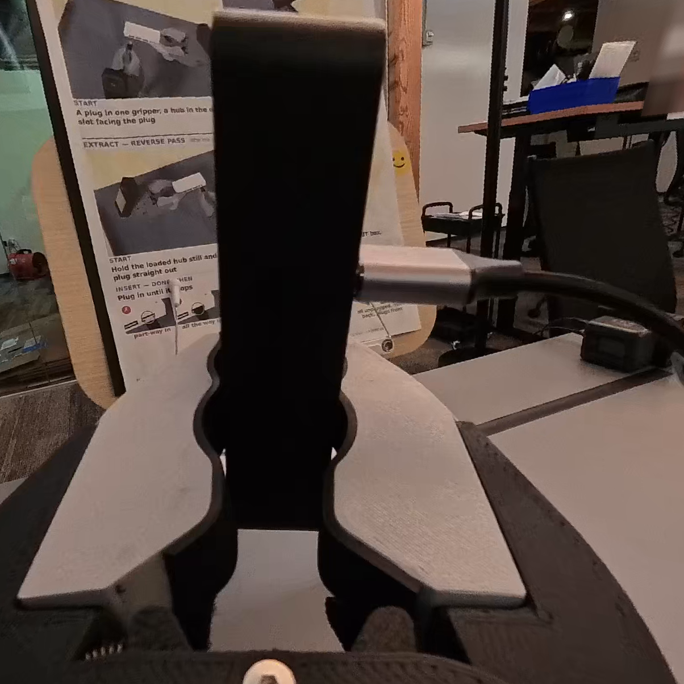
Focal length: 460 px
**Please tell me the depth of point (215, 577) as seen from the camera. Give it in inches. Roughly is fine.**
3 in

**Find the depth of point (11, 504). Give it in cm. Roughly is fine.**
7 cm

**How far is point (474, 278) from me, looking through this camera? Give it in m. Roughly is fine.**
0.09 m

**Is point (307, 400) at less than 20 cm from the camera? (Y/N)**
Y

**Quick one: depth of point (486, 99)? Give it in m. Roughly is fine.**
5.45 m

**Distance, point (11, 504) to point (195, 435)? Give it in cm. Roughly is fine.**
3 cm

